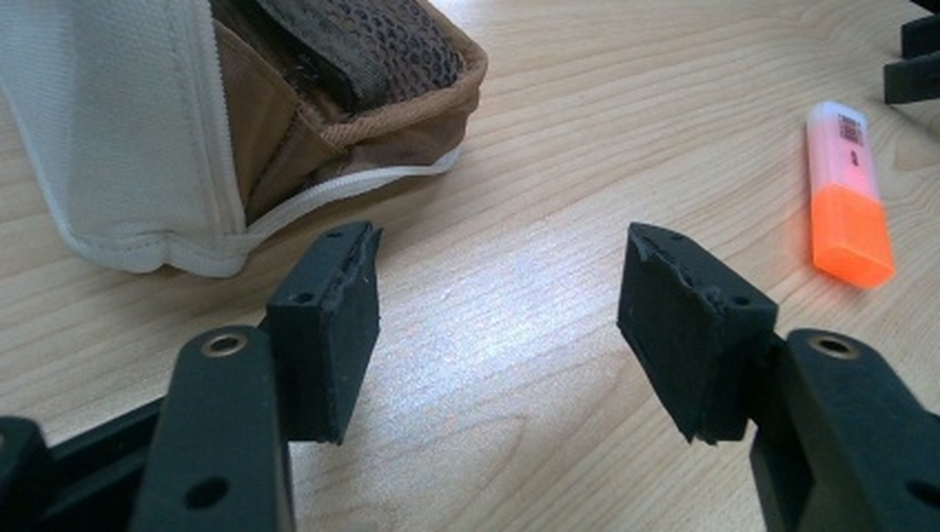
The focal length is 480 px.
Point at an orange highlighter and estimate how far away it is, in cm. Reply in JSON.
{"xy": [852, 258], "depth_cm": 17.3}
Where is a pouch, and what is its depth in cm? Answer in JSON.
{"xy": [220, 114], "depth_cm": 8.9}
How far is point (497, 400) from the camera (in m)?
0.13
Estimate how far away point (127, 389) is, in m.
0.11
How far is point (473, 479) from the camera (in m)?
0.12
